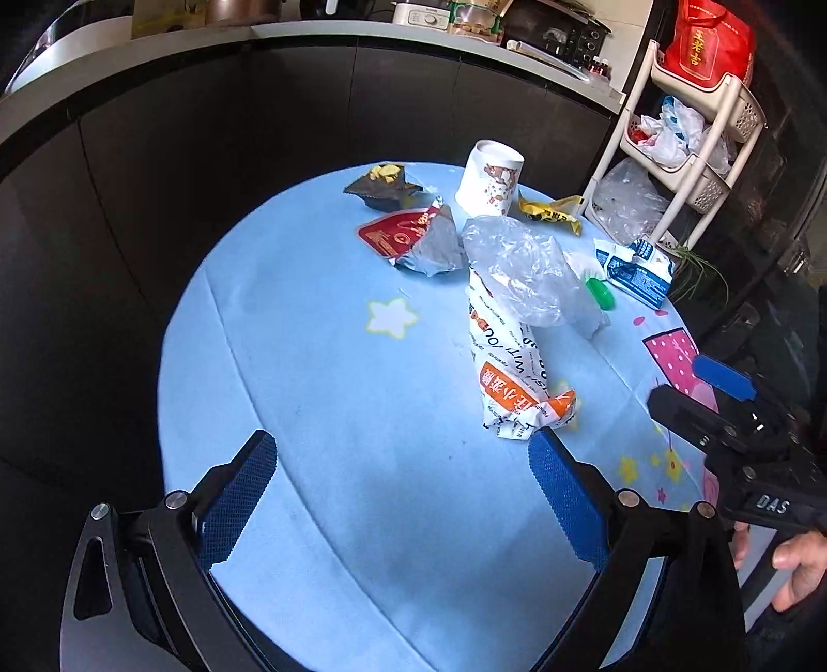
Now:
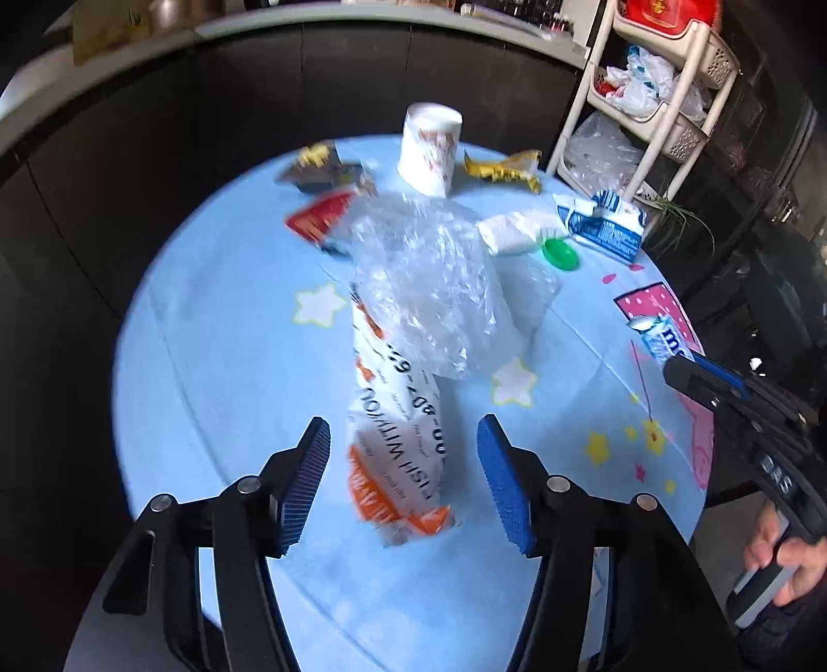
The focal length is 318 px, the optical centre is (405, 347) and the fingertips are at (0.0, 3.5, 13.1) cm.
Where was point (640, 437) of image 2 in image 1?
[662, 464]
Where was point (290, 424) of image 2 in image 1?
[362, 424]
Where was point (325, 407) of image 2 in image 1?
[398, 413]
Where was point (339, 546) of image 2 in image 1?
[404, 552]
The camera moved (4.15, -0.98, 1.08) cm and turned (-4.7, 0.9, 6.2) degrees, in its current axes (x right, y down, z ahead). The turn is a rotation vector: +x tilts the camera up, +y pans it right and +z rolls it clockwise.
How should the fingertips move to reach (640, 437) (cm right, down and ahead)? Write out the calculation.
Same point in image 1: (662, 464)
Lens distortion: too large to triangulate
Estimated depth ≈ 18.4 cm
Right of the camera ≈ 17.8 cm
Down from the camera ≈ 6.8 cm
From the fingertips = (right, down, depth) - fingertips = (17.8, 6.8, 18.4) - (0.0, 3.5, 13.1) = (17.8, 3.3, 5.3) cm
If I closed now, would that point be between the fingertips? no
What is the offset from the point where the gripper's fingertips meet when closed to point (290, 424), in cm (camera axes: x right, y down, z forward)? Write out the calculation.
Same point in image 1: (362, 424)
Lens distortion: too large to triangulate
Estimated depth ≈ 16.6 cm
Right of the camera ≈ -6.4 cm
Down from the camera ≈ 4.3 cm
From the fingertips = (right, down, depth) - fingertips = (-6.4, 4.3, 16.6) - (0.0, 3.5, 13.1) = (-6.4, 0.8, 3.5) cm
If I closed now, would that point be between the fingertips? no
